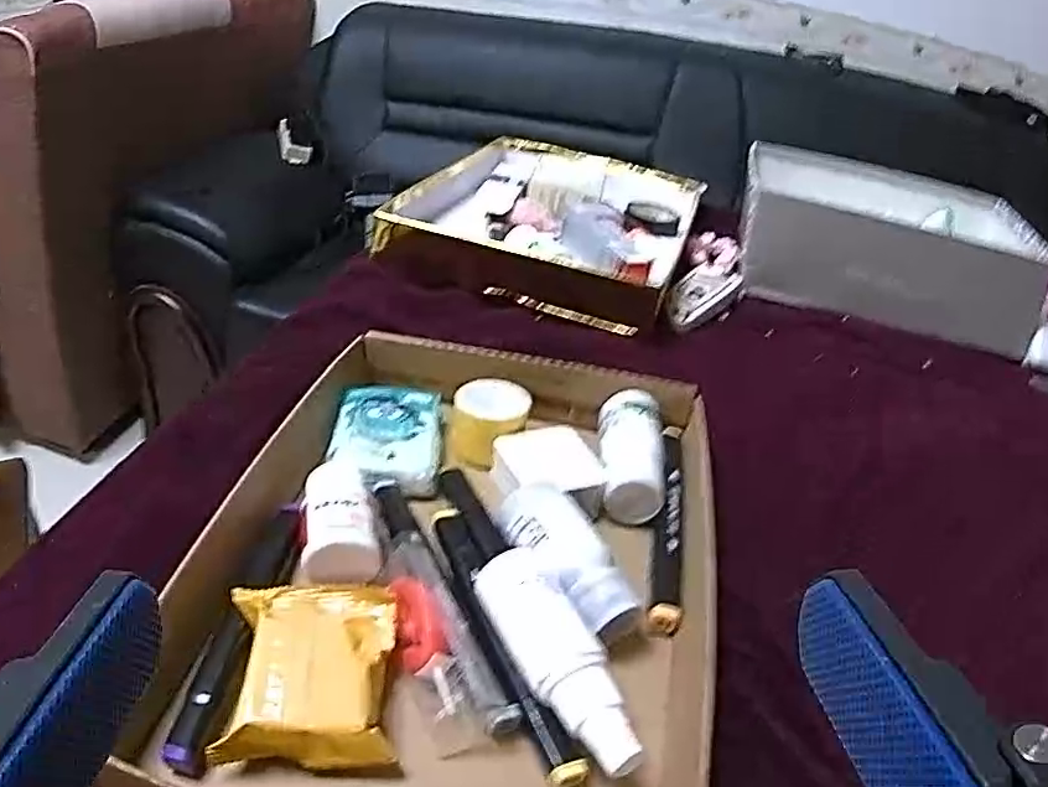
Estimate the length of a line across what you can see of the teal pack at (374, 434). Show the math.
Actual size ≈ 5.8 cm
Endpoints: (333, 427), (441, 447)
Size in the image = √((441 − 333)² + (447 − 427)²) = 110 px
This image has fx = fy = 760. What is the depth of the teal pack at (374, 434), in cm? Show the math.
Distance from the camera = focal length × actual size ÷ size in the image = 760 × 5.8 ÷ 110 = 40.1 cm
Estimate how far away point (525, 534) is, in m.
0.322
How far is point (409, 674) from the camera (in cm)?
28.3
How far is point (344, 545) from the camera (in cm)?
30.3
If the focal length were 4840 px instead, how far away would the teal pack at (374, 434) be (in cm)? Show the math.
Distance from the camera = focal length × actual size ÷ size in the image = 4840 × 5.8 ÷ 110 = 255.2 cm
